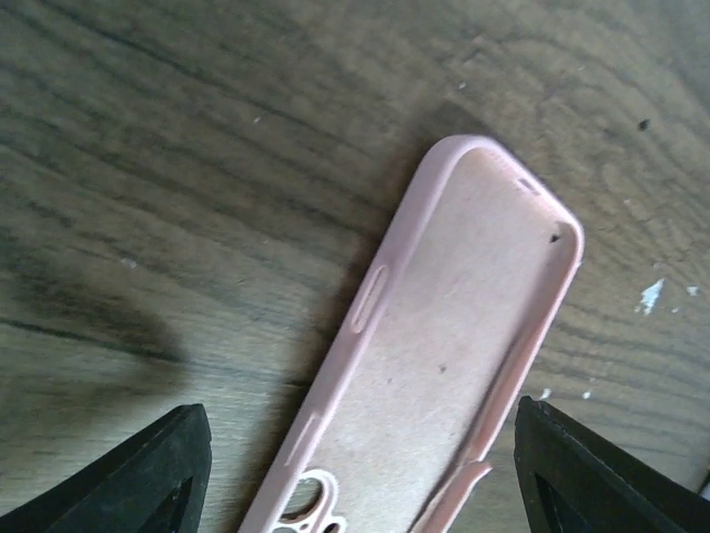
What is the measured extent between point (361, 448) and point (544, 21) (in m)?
0.146

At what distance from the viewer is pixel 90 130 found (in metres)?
0.083

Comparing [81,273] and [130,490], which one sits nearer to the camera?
[130,490]

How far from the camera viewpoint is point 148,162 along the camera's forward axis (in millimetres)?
90

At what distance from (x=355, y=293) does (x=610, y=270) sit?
0.127 m

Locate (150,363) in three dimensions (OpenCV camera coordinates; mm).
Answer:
(-49, 22, 100)

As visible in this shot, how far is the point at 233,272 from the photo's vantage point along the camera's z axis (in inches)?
4.12

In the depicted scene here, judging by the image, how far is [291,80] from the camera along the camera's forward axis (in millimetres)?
100

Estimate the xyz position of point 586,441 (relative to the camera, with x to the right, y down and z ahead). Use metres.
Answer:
(0.037, 0.028, 0.071)

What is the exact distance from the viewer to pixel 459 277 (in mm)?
143

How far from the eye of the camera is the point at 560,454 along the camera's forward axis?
0.240ft

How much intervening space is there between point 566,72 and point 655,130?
63mm

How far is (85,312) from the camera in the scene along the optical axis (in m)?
0.091

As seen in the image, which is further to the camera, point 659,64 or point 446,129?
point 659,64

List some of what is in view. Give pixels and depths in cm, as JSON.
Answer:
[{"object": "pink phone case", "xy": [444, 344], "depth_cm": 14.7}]

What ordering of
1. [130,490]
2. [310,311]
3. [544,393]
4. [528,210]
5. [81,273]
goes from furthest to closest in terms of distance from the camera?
[544,393], [528,210], [310,311], [81,273], [130,490]

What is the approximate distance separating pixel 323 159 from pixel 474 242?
6.0cm

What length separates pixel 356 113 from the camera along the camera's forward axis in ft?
0.360
